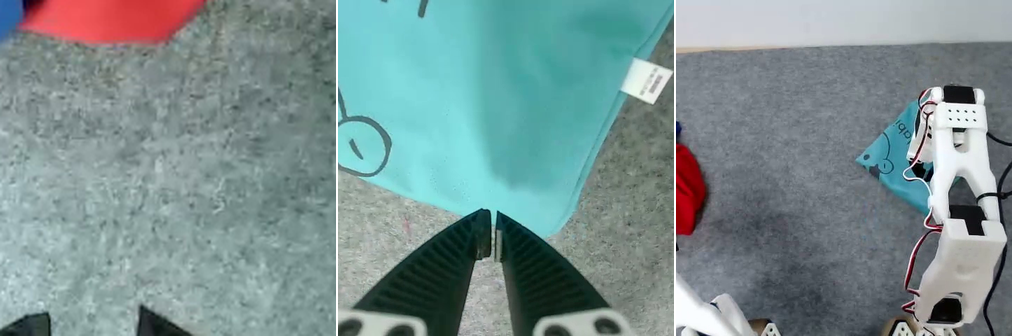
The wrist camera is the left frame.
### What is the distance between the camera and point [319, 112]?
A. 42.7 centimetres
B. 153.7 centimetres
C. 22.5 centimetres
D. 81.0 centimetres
C

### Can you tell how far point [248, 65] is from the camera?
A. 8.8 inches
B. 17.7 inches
A

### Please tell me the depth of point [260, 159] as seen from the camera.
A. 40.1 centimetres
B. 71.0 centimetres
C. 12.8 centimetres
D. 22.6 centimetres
D

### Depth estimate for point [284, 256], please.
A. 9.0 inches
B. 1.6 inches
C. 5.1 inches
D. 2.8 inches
A

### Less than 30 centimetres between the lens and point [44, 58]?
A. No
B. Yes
B

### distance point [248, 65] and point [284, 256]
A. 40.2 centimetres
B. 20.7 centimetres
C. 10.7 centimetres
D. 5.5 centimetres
D

